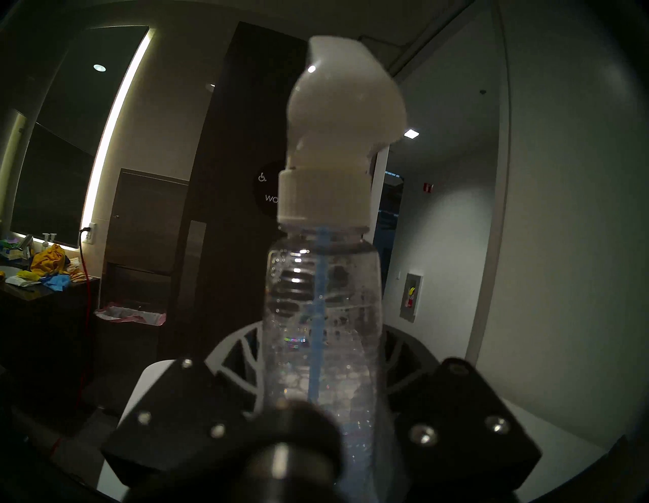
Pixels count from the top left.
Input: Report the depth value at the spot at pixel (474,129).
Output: 225 centimeters
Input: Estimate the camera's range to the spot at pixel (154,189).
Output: 126 centimeters
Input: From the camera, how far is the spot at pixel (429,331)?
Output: 292 centimeters
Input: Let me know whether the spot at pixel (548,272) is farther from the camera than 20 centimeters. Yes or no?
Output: Yes
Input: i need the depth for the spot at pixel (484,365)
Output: 55 centimeters
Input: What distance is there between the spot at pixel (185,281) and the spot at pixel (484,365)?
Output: 123 centimeters
